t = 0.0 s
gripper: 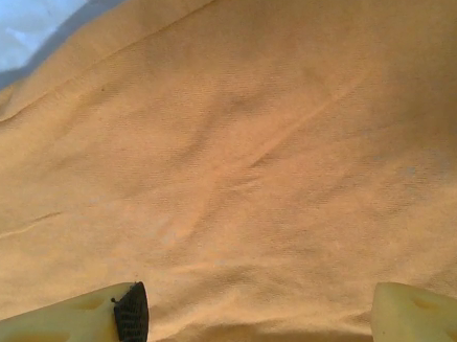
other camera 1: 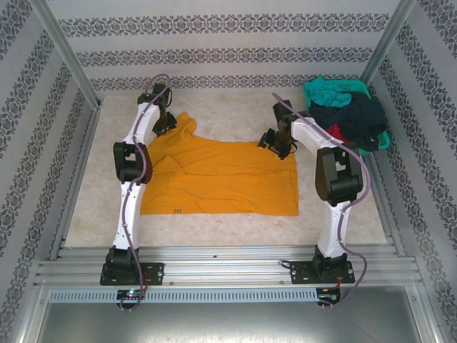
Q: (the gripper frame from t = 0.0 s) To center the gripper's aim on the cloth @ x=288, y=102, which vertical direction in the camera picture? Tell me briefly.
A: Direction: up.
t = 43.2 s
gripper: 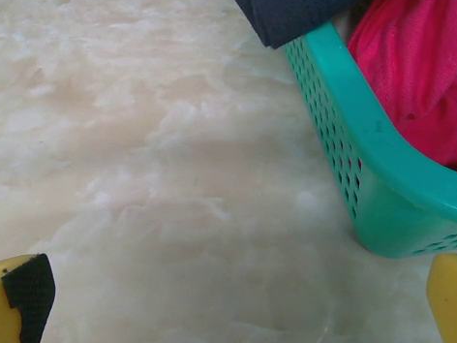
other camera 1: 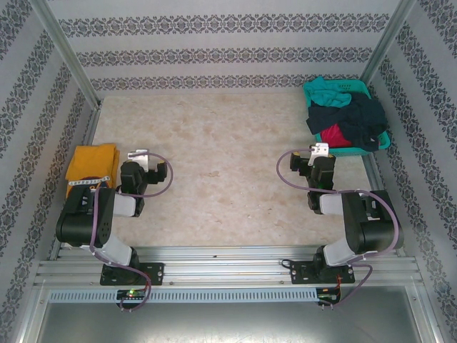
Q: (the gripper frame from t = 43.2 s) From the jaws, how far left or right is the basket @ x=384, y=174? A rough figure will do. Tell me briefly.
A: Looks like 37 mm to the right.
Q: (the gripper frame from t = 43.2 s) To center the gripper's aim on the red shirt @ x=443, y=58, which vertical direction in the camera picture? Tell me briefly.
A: Looks like up.
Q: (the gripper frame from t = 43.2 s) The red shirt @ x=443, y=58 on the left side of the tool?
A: No
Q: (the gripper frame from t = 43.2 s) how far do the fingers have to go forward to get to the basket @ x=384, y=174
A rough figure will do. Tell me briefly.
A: About 14 mm along the axis.
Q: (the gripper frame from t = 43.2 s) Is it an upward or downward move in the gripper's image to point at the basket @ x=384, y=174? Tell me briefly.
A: That's a move up.
